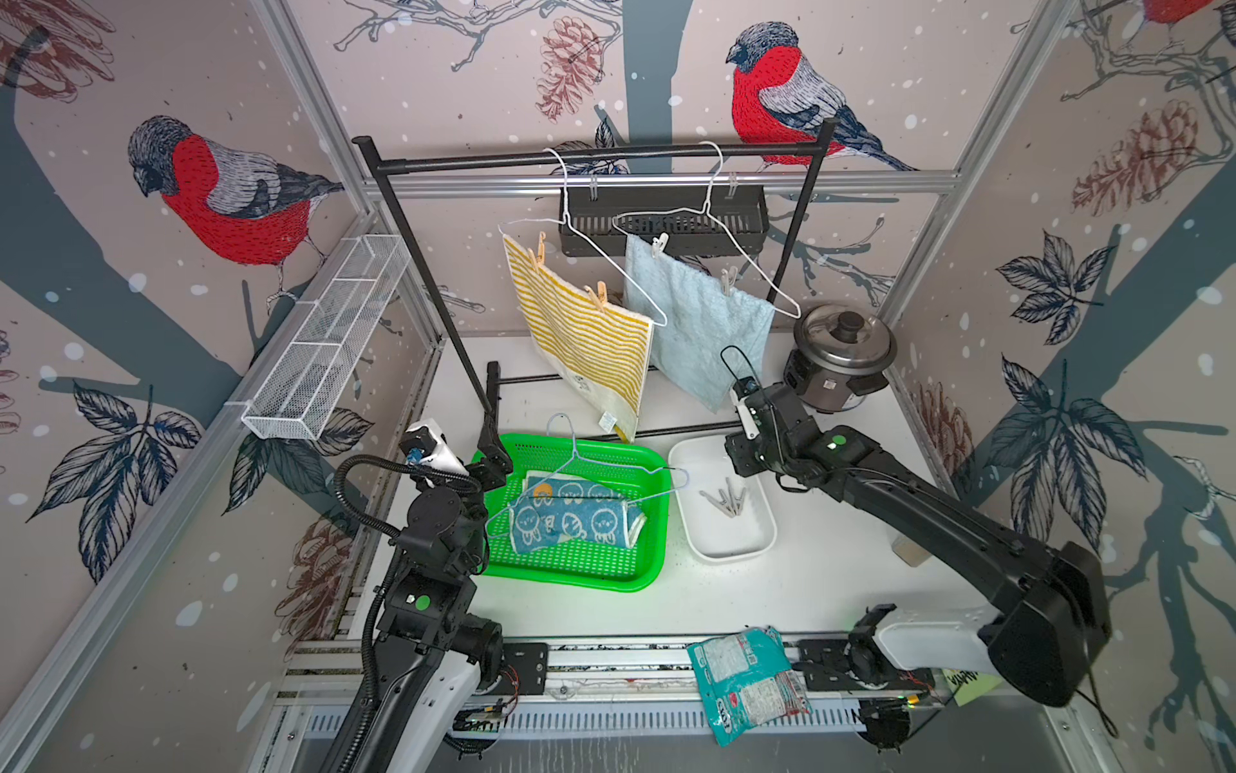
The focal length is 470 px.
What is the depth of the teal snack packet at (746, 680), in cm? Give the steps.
Real size ~ 14.9 cm
Endpoints: (702, 696), (791, 663)
Size in the image = sqrt((791 - 702)**2 + (696 - 663)**2) = 95 px
Depth = focal length * real size / size in the image = 470 * 14.9 / 95 = 73.7 cm
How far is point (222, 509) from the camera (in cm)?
65.2
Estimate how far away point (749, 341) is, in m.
0.822
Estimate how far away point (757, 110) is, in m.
0.880
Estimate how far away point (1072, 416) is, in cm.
69.9
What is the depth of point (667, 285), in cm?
87.8
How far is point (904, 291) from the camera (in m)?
1.138
